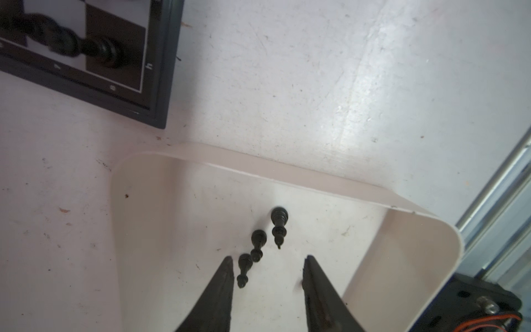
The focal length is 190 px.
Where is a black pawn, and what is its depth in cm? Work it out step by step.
Location: (259, 238)
Endpoints: (257, 261), (259, 229)
Size in pixels = √((259 - 257)² + (261 - 229)²) = 32 px
Physical size ≈ 2.2 cm
Depth = focal length · physical size / size in pixels = 190 · 2.2 / 32 = 13.1 cm
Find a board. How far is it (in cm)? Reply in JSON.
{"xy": [130, 89], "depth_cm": 9.5}
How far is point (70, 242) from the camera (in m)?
0.160
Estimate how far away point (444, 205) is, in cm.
13.5
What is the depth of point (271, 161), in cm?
12.2
